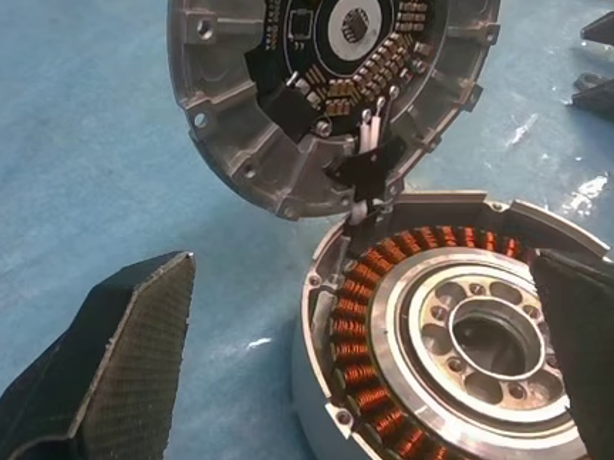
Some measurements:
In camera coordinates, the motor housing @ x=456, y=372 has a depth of 12.6cm.
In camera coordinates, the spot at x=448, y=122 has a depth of 15.6cm.
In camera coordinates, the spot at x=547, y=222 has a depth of 15.7cm.
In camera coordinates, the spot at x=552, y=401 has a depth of 12.5cm.
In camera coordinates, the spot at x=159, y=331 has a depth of 8.6cm.
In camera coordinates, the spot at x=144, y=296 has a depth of 8.0cm.
